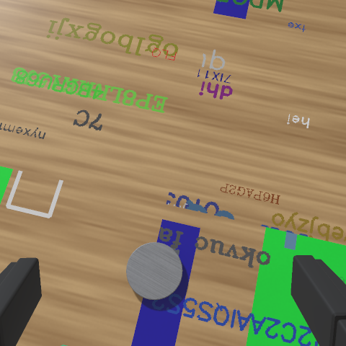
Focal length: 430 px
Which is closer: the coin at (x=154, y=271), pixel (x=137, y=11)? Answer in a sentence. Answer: In the comparison between the coin at (x=154, y=271) and pixel (x=137, y=11), the closer to the camera is the coin at (x=154, y=271).
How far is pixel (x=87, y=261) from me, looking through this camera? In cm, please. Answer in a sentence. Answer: The distance between the lens and pixel (x=87, y=261) is 15.6 centimetres.
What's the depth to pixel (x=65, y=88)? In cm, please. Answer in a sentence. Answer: Looking through the camera, pixel (x=65, y=88) is about 17.9 centimetres away.
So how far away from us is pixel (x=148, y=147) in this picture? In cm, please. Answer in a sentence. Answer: In this image, the depth of pixel (x=148, y=147) is roughly 17.0 centimetres.
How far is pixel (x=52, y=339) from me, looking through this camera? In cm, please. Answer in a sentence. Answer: The picture puts pixel (x=52, y=339) at a depth of 14.7 centimetres.
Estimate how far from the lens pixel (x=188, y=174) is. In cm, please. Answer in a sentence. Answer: By my estimate, pixel (x=188, y=174) is 16.7 centimetres from the camera.
